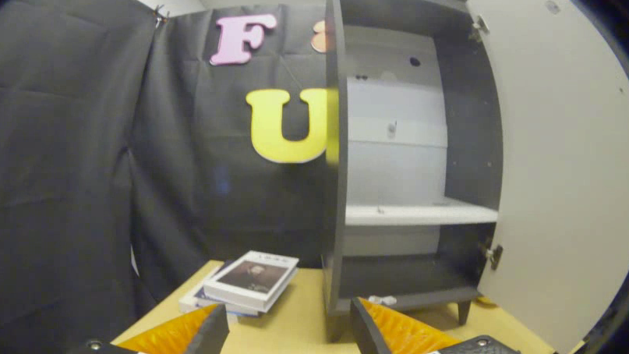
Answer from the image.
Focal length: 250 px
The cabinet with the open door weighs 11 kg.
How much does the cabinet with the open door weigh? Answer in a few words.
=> 11 kg
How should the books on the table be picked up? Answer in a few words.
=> Grip the edges and keep them level.
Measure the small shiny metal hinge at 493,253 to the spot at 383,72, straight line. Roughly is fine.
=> 26 inches
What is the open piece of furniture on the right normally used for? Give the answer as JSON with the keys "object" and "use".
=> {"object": "cabinet", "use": "storing things"}
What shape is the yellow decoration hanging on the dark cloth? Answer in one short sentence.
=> It is shaped like a capital letter U.
